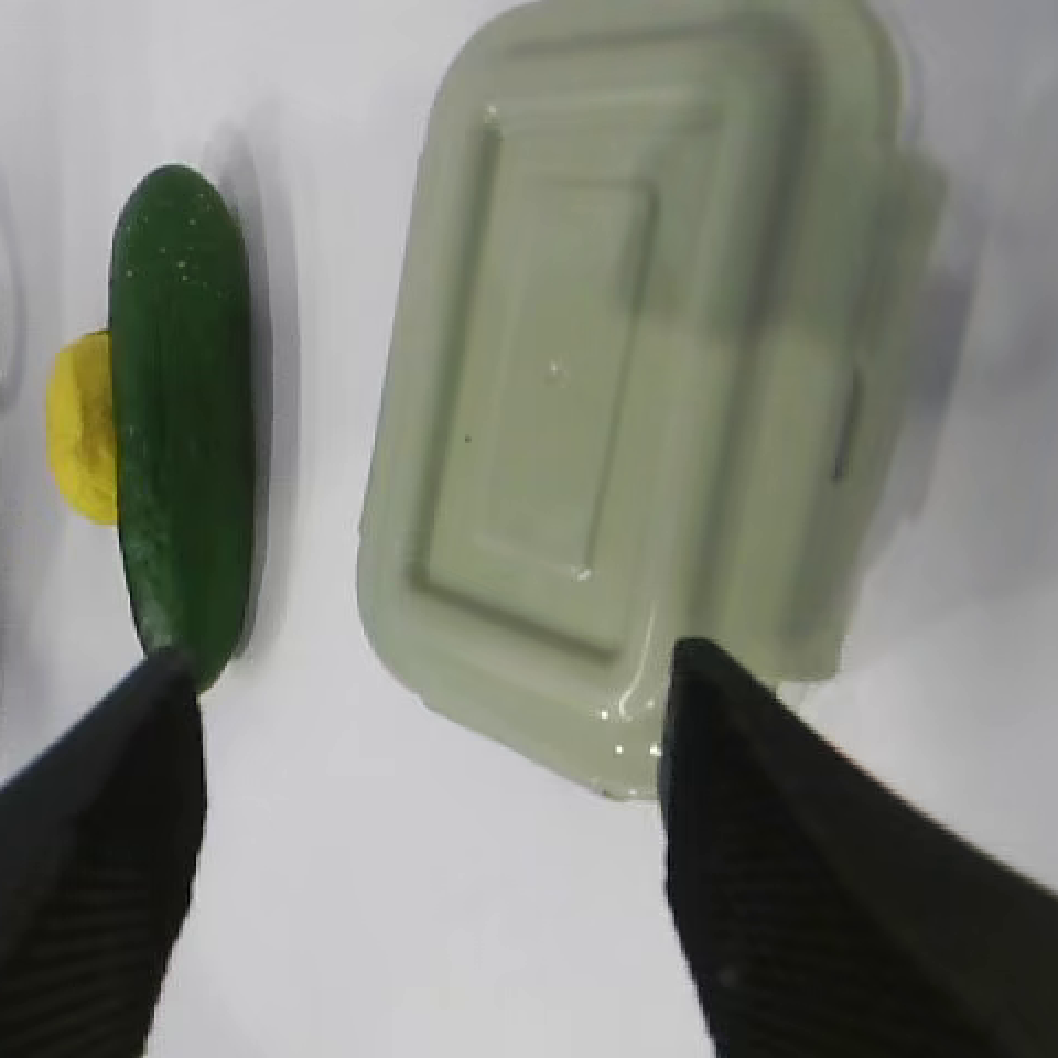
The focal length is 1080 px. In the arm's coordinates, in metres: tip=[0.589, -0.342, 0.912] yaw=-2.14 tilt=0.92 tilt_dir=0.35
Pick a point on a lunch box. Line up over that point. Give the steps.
Lunch box: pixel (629, 378)
Going straight down, the gripper lands at: (891, 651)
Gap right in the image ≈ -0.018 m
Gap up in the image ≈ 0.049 m
Image right, in the arm's axes = (cos(yaw), sin(yaw)) = (cos(-2.14), sin(-2.14)) = (-0.539, -0.842)
Image up, in the arm's axes = (-sin(yaw), cos(yaw)) = (0.842, -0.539)
Move = gap right × image right + gap up × image up = -0.018 × (-0.539, -0.842) + 0.049 × (0.842, -0.539) = (0.051, -0.011) m
Target = tip + move = (0.589, -0.342) + (0.051, -0.011) = (0.640, -0.353) m
Distance to move = √(0.051² + (-0.011)²) = 0.052 m
Lined up before the move (within 0.02 m)? 0.052 ≥ 0.02, so no
